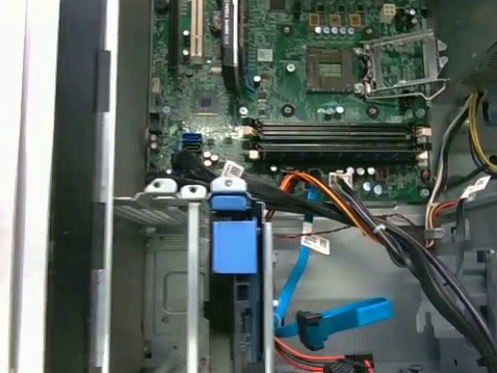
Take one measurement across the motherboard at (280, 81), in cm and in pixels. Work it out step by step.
True size ~ 24.8 cm
Edge pixels: (151, 77), (440, 86)
Size in pixels = sqrt((440 - 151)**2 + (86 - 77)**2) = 289 px
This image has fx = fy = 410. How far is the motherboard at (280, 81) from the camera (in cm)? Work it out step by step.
Distance from the camera = focal length * true size / size in pixels = 410 * 24.8 / 289 = 35.2 cm
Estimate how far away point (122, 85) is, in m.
0.275
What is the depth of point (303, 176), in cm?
32.0
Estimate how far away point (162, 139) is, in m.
0.353
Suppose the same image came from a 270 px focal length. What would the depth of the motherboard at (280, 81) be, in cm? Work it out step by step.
Distance from the camera = focal length * true size / size in pixels = 270 * 24.8 / 289 = 23.2 cm
